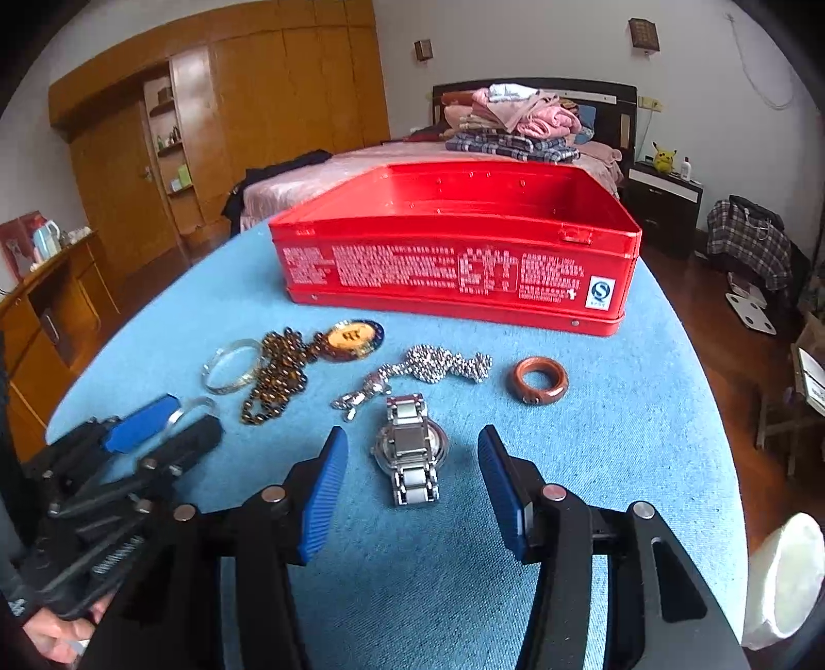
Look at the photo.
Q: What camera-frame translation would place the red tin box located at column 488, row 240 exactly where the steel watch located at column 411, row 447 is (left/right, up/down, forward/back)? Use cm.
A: left: 4.1, down: 9.5, back: 4.0
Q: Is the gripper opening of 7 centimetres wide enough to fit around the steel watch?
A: yes
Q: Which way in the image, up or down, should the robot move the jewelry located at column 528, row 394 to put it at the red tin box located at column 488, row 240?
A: up
